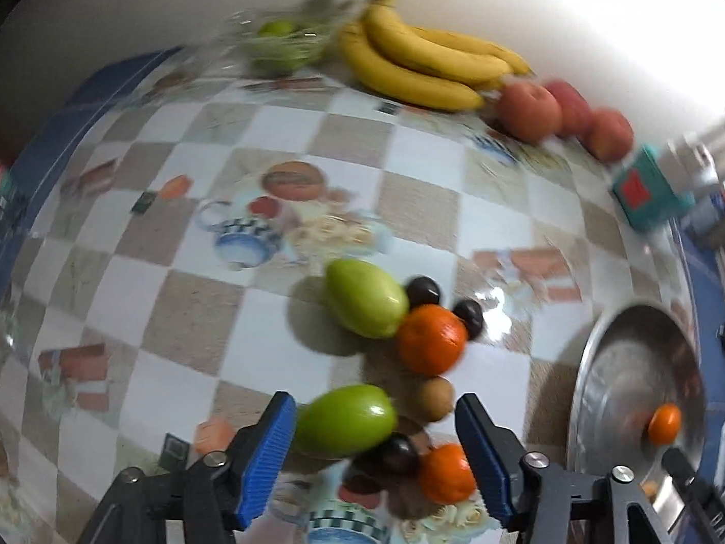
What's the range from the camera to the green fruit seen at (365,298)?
16.5 centimeters.
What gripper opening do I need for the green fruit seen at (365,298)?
4.9 centimeters.
